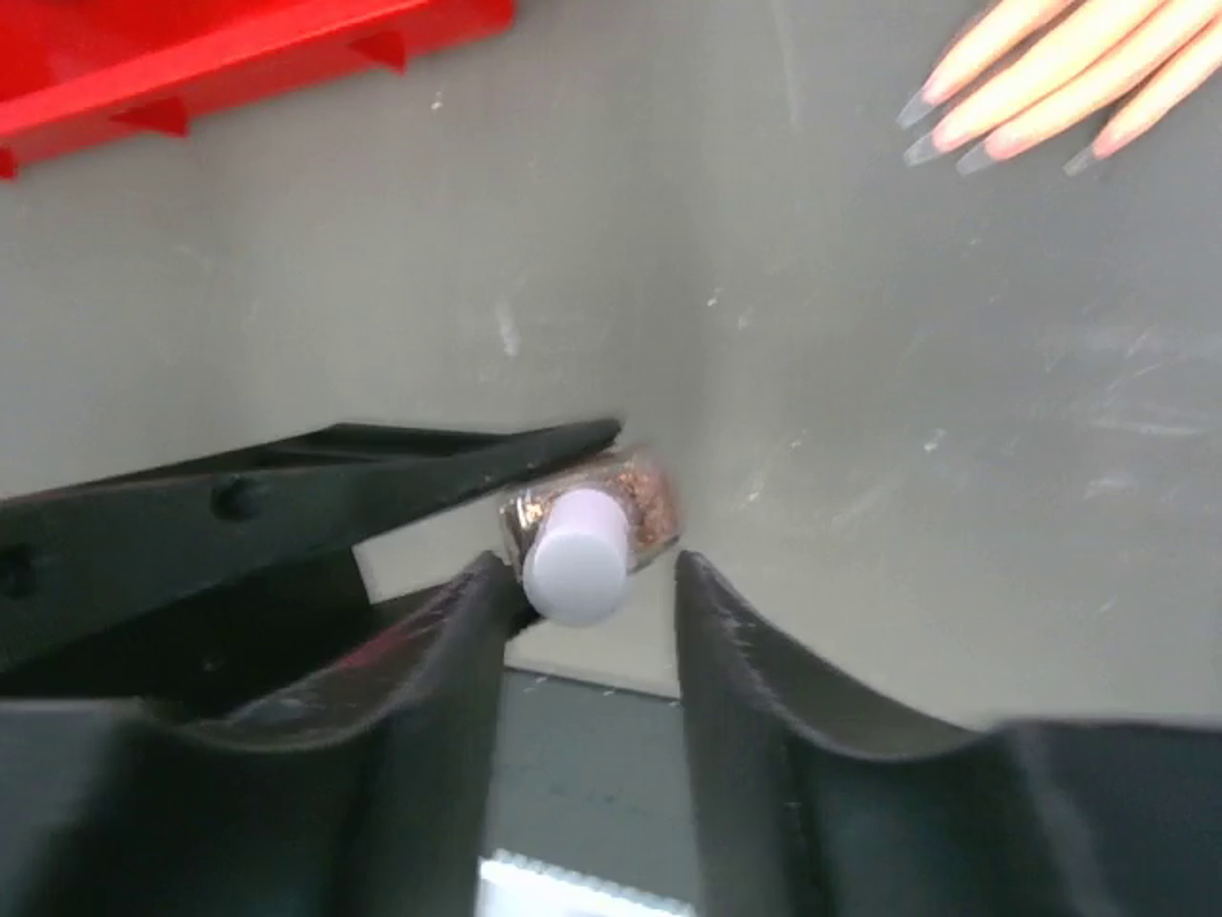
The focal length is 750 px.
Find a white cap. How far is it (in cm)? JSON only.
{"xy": [575, 572], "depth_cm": 11.2}
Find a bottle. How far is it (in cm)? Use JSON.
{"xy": [583, 526], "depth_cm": 11.2}
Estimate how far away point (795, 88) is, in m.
0.308
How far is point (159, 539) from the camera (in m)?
0.120
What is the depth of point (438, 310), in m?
0.383
